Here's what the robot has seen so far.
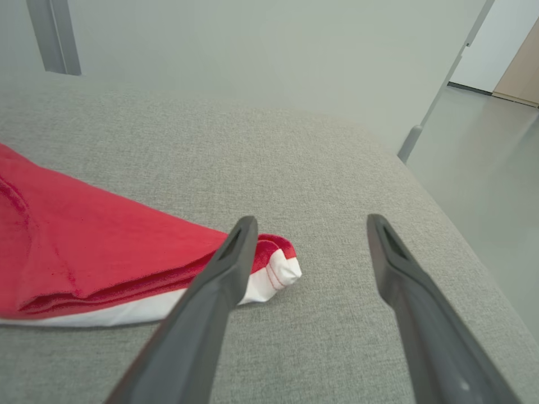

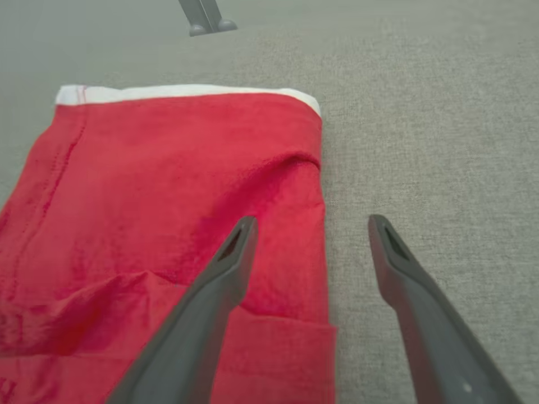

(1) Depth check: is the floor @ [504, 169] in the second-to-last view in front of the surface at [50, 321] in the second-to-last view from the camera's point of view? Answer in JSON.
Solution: {"answer": false}
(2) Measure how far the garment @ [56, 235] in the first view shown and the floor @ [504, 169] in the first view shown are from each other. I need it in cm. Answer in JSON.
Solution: {"answer_cm": 248.3}
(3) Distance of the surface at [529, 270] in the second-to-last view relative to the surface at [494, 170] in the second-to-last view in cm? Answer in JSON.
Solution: {"answer_cm": 94.0}
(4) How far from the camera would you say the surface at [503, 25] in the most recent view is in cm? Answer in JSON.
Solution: {"answer_cm": 19.7}
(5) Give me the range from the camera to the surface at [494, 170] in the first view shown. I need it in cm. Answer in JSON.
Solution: {"answer_cm": 178.6}
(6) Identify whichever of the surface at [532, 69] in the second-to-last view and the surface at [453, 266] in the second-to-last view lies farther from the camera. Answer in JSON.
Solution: {"answer": "surface at [532, 69] in the second-to-last view"}
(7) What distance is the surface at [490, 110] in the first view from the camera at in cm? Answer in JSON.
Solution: {"answer_cm": 276.0}
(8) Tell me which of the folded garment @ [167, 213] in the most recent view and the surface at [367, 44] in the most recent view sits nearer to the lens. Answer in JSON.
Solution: {"answer": "folded garment @ [167, 213] in the most recent view"}
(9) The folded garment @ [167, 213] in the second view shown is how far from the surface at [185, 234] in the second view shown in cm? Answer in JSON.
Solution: {"answer_cm": 1.4}
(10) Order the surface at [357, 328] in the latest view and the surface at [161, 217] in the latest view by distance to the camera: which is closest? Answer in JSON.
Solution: {"answer": "surface at [357, 328] in the latest view"}
